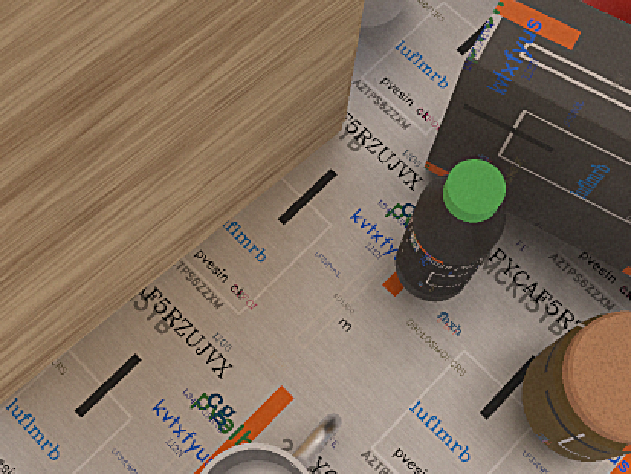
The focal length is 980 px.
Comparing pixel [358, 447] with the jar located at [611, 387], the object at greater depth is pixel [358, 447].
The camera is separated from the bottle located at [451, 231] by 524 millimeters.
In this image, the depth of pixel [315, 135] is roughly 637 millimeters.
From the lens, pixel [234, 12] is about 414 millimeters away.
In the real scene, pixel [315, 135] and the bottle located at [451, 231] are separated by 148 millimeters, point to point.
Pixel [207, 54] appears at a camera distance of 427 millimeters.
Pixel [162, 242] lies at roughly 587 millimeters from the camera.
